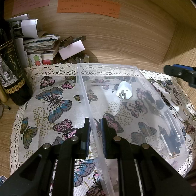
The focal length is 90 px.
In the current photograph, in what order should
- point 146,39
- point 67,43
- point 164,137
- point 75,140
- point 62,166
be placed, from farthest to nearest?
1. point 146,39
2. point 67,43
3. point 164,137
4. point 75,140
5. point 62,166

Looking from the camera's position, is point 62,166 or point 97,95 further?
point 97,95

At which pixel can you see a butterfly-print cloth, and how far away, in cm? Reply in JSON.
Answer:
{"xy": [53, 105], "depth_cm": 19.3}

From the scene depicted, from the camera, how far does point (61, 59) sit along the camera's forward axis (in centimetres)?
24.3

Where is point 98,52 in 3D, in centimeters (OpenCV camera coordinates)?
(0.4, -17.6, 32.4)

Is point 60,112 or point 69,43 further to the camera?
point 69,43

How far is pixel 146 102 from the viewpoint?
248 millimetres

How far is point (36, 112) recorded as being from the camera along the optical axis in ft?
0.569

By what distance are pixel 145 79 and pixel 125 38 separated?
20.7 cm

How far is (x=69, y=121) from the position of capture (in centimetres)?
17.6

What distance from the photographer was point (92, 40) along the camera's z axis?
0.284 metres

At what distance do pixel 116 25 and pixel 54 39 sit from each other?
0.726 ft

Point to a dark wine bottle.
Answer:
[5,60]

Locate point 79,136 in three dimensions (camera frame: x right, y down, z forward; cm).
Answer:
(-1.8, 3.8, 8.3)

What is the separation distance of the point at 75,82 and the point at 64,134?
14.8 cm

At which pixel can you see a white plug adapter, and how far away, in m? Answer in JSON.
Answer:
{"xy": [124, 90], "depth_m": 0.225}

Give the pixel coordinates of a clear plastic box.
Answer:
(86, 96)

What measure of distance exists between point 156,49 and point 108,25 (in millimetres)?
265

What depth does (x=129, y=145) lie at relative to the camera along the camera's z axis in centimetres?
6.9

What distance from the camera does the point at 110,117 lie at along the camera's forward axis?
20.0 cm

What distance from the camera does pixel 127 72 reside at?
243 millimetres
